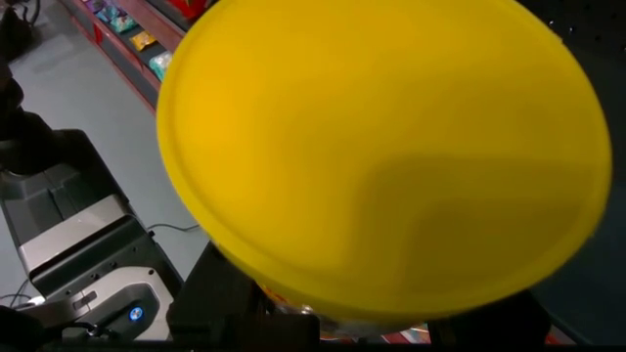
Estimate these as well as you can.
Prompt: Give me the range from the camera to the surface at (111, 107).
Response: 168.3 cm

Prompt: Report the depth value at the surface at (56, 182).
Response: 50.8 cm

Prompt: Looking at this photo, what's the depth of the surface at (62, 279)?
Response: 43.7 cm

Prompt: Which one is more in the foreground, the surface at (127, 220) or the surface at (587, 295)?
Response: the surface at (587, 295)

